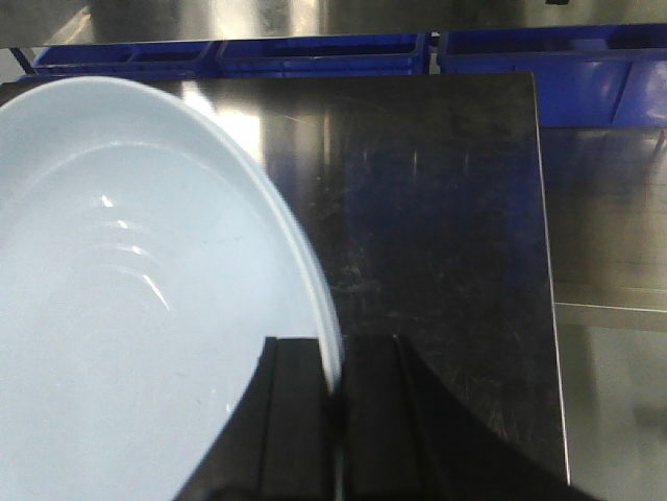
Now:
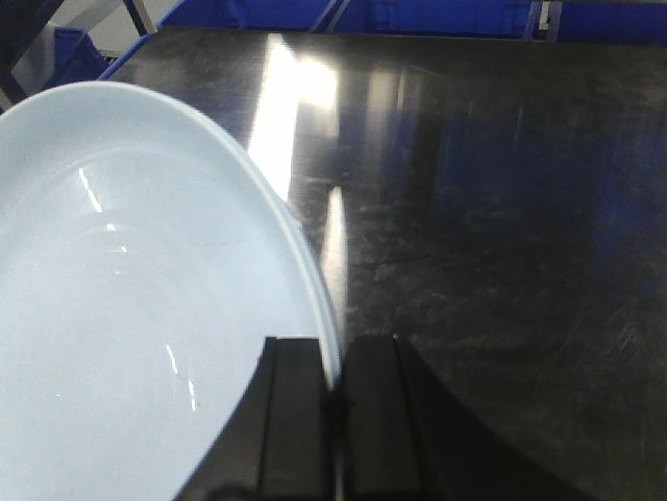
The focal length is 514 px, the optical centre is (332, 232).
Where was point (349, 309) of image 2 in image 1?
hidden
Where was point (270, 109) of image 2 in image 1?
hidden
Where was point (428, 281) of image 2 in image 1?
hidden
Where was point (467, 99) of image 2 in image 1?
[345, 142]
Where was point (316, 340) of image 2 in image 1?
on the gripper
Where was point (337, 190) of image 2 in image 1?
hidden
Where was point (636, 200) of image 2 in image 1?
[507, 232]
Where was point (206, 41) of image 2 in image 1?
hidden
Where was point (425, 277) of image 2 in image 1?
hidden
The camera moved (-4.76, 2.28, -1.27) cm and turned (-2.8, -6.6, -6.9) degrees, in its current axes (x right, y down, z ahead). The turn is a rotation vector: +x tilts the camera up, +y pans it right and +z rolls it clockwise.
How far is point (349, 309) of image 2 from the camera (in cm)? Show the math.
Match in image 1: hidden, so can't triangulate
Estimated depth ≈ 35.0 cm
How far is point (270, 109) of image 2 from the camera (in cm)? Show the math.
Match in image 1: hidden, so can't triangulate
Estimated depth ≈ 53.1 cm
